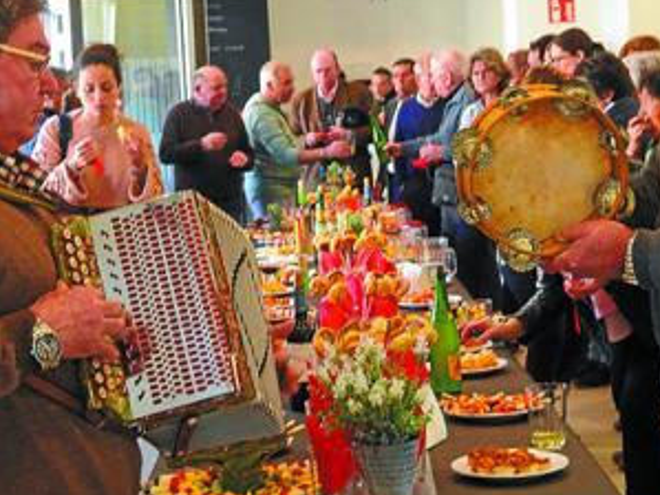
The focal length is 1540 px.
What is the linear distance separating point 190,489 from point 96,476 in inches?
31.6

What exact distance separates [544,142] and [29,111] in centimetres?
85

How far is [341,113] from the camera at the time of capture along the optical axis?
35.6 ft

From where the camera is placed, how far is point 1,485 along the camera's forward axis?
1.95 metres

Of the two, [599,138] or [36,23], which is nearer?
[36,23]

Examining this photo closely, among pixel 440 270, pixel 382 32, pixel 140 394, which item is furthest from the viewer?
pixel 382 32

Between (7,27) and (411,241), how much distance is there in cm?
334

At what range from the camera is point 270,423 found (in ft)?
6.79

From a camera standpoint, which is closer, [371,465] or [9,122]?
[9,122]

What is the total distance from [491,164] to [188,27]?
11.3 metres

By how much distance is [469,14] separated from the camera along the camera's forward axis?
2213 cm

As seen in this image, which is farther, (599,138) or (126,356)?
(599,138)

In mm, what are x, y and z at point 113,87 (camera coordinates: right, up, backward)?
(-970, 718, -6945)

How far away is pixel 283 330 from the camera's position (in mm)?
2953

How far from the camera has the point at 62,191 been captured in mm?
3726

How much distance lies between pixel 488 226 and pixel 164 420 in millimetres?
715

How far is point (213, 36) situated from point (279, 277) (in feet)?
44.5

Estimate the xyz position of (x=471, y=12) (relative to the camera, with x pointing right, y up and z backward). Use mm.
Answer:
(2027, 3373, -22064)

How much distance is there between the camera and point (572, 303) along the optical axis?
4520 millimetres

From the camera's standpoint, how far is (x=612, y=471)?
592cm

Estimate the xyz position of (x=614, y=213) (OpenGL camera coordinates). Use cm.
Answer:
(45, 5, -245)

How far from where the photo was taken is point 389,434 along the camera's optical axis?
261 centimetres

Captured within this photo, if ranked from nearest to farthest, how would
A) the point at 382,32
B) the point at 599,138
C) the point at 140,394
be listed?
the point at 140,394 < the point at 599,138 < the point at 382,32
